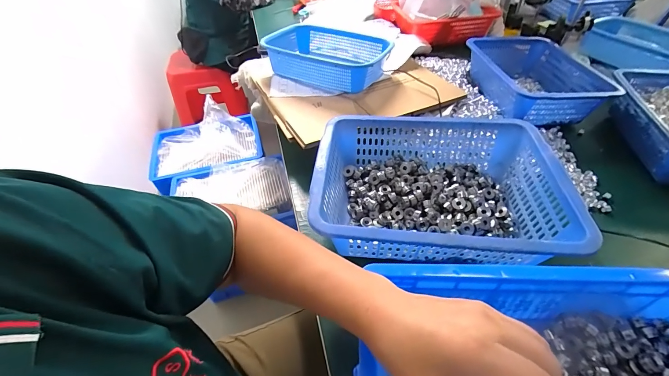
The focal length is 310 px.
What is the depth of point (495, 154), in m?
0.43
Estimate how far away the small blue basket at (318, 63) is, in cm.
74.8
